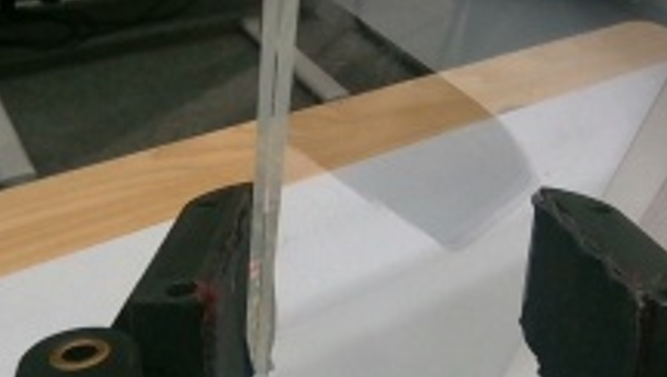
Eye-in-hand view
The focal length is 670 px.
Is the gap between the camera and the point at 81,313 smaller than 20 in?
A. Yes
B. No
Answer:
A.
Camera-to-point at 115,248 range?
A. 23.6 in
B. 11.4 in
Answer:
B.
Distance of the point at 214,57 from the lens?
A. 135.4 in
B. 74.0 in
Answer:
B.
